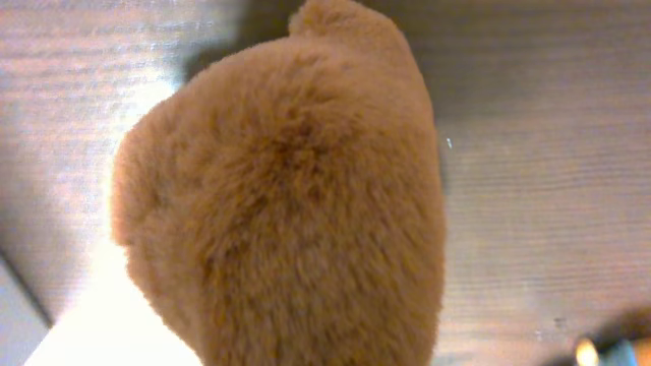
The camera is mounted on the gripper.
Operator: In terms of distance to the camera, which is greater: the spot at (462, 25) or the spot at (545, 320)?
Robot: the spot at (545, 320)
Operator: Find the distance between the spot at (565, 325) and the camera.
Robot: ~7.1 in
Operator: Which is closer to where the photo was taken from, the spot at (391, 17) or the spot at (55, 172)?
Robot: the spot at (391, 17)
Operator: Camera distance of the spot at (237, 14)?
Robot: ~4.0 in
